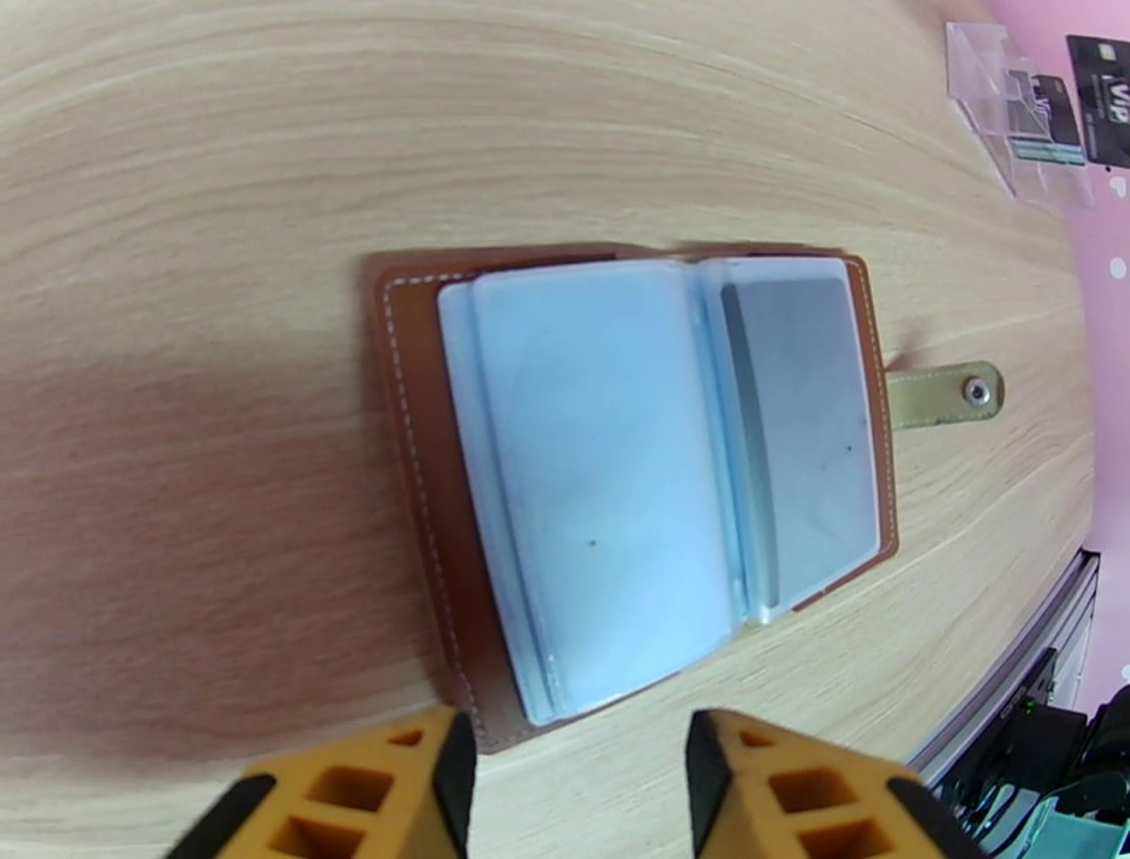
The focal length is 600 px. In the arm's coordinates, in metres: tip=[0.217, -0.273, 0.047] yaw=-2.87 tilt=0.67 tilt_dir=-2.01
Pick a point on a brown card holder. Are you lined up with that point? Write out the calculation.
Brown card holder: at (401, 297)
Spot straight below the gripper: (512, 675)
Gap right in the image: about -0.024 m
Gap up in the image: about 0.075 m
Image right, in the arm's axes = (cos(yaw), sin(yaw)) = (cos(-2.87), sin(-2.87)) = (-0.963, -0.268)
Image up, in the arm's axes = (-sin(yaw), cos(yaw)) = (0.268, -0.963)
Move = gap right * image right + gap up * image up = -0.024 * (-0.963, -0.268) + 0.075 * (0.268, -0.963) = (0.043, -0.066) m
Goal = tip + move = (0.217, -0.273) + (0.043, -0.066) = (0.260, -0.339) m
Distance to move = sqrt(0.043^2 + (-0.066)^2) = 0.079 m
Lined up (within 0.02 m)? 0.079 >= 0.02, so no
